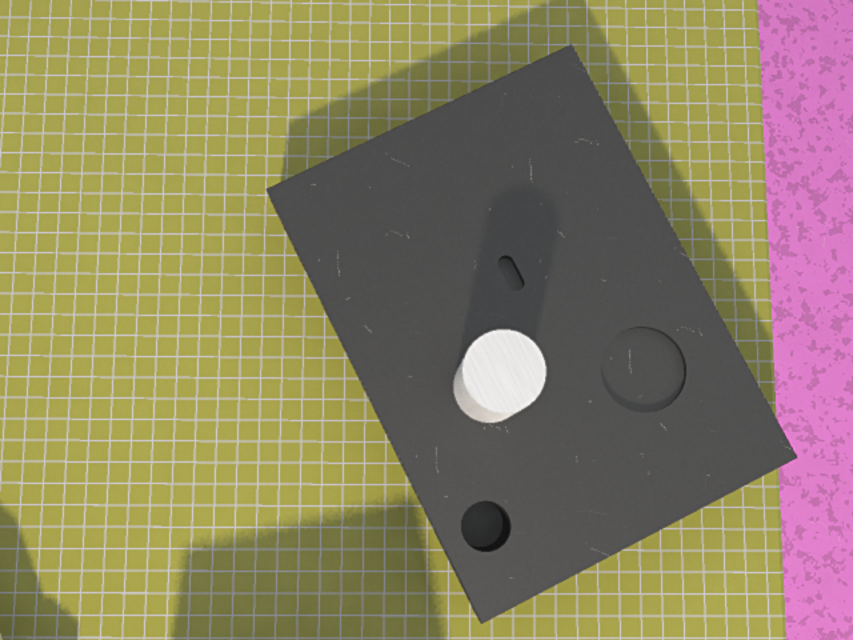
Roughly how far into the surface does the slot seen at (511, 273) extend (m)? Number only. 0.006
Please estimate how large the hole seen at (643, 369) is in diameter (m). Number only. 0.034
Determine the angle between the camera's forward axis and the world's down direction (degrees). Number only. 9
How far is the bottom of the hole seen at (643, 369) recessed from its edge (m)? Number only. 0.004
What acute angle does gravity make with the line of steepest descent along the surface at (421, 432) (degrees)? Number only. 90
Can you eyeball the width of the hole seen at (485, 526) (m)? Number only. 0.019
